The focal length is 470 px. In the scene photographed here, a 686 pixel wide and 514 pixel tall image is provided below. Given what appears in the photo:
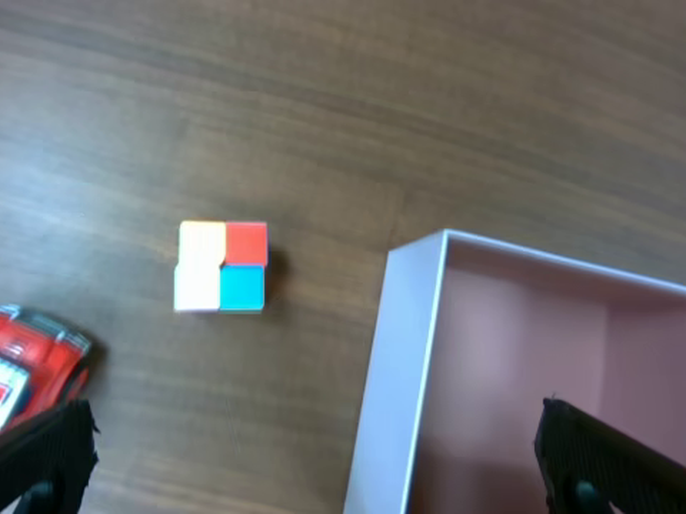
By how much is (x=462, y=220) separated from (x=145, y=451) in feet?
0.892

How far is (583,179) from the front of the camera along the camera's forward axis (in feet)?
1.267

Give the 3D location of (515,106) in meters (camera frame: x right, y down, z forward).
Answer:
(0.138, -0.121, 0.380)

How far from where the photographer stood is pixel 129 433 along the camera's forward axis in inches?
11.15

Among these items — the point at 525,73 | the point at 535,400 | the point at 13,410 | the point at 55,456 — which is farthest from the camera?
the point at 525,73

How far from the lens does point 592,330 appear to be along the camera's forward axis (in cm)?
36.8

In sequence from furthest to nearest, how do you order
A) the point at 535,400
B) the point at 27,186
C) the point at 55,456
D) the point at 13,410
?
the point at 535,400, the point at 27,186, the point at 13,410, the point at 55,456

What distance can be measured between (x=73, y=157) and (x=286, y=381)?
0.674 feet

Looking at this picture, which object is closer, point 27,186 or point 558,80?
point 27,186

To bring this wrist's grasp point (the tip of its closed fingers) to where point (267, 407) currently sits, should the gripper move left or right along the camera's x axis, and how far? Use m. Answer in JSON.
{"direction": "left", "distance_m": 0.044}

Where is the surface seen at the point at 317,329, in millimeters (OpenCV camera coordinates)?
(-18, 50, 319)

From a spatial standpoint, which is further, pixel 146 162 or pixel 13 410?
pixel 146 162

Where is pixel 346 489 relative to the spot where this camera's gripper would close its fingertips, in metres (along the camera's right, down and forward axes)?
(0.008, 0.122, 0.215)

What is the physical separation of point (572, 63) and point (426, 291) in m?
0.274

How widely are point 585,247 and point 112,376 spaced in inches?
14.19

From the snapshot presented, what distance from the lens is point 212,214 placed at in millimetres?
312

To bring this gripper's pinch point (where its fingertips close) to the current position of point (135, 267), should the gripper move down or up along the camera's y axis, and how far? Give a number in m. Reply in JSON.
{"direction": "up", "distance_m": 0.027}

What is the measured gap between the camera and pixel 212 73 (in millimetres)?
326

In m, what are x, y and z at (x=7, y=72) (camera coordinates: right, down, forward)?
(-0.223, -0.123, 0.294)

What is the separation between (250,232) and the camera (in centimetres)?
26.6

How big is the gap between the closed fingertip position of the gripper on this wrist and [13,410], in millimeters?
214

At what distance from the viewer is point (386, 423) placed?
27.1 cm

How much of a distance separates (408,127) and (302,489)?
0.268m

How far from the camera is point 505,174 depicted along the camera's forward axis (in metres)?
0.370

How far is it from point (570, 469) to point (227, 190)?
0.275 meters

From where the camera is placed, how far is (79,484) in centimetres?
8.8
